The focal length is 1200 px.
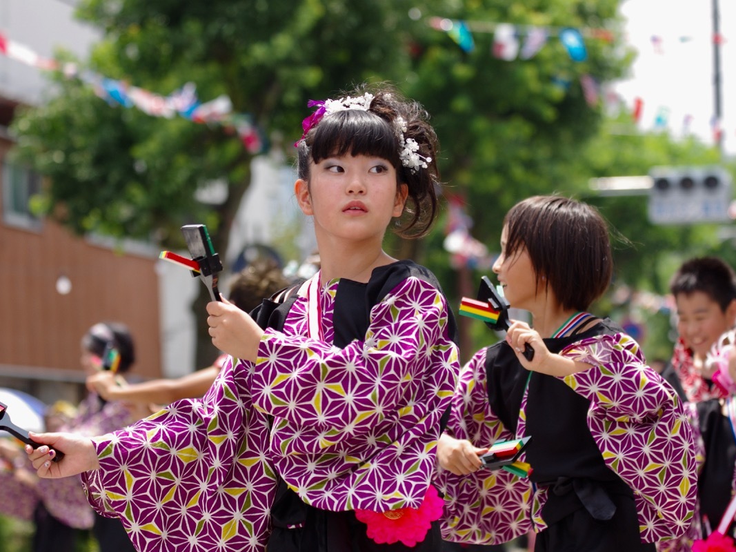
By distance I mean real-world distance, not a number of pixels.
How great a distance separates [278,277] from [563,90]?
13.0 metres

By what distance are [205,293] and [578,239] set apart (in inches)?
312

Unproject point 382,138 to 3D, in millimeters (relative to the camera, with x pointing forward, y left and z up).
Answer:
(3281, -40, 376)

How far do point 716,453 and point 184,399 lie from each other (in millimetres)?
2246

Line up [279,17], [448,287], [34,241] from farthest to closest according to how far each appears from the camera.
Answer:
[448,287]
[34,241]
[279,17]

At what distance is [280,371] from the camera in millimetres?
2997

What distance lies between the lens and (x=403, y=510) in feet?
9.98

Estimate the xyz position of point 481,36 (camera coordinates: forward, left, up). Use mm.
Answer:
(16588, -1565, 3315)

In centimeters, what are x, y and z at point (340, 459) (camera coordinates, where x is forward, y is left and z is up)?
(305, 7, -47)

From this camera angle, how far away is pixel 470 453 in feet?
10.9

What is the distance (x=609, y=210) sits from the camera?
27604 mm

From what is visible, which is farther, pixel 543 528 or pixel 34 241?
pixel 34 241

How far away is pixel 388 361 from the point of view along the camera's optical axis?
9.91 ft

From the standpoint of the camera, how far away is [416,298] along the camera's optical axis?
3.16 metres

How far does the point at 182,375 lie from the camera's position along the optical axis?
2508cm

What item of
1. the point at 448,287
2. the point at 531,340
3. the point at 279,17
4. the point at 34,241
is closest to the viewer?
the point at 531,340

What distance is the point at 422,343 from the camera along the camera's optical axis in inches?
122

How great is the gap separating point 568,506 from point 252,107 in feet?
31.5

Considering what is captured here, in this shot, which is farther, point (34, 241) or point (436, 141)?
point (34, 241)

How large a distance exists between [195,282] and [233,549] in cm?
1529

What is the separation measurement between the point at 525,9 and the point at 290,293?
48.0 ft

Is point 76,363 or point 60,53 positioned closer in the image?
point 60,53

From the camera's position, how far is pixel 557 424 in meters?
3.68
